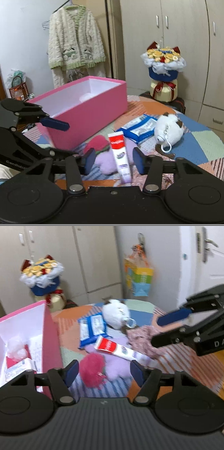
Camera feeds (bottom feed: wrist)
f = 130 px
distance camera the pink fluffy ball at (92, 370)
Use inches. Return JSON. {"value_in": 8.9}
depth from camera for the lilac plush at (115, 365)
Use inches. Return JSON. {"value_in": 9.6}
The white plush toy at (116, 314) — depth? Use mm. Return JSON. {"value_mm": 328}
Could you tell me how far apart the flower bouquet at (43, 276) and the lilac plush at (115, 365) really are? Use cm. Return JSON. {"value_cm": 61.9}
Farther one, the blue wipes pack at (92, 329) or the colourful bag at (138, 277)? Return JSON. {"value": "colourful bag"}
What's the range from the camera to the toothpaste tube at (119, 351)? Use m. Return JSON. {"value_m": 0.253}
